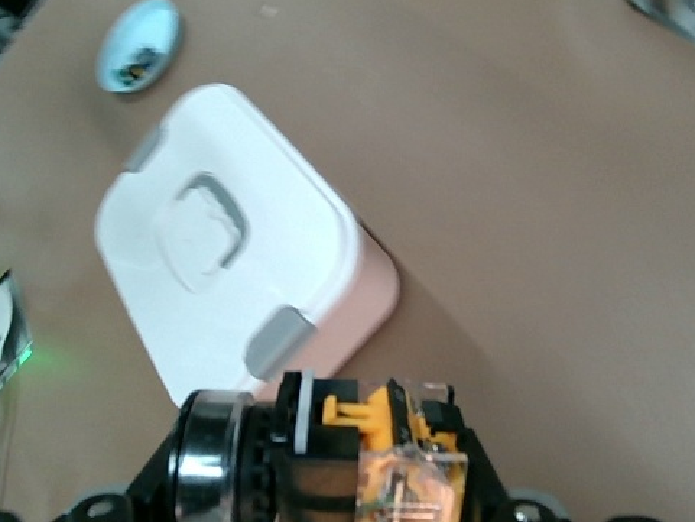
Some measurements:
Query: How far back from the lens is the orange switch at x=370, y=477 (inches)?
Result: 4.7 inches
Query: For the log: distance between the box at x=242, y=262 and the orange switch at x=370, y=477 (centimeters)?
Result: 40.9 centimeters
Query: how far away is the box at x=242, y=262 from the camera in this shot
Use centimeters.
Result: 51.4 centimeters
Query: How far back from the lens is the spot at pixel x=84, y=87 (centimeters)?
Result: 108.1 centimeters
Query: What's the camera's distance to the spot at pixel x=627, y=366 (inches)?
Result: 18.2 inches
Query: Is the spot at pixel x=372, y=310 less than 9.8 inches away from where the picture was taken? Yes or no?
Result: No
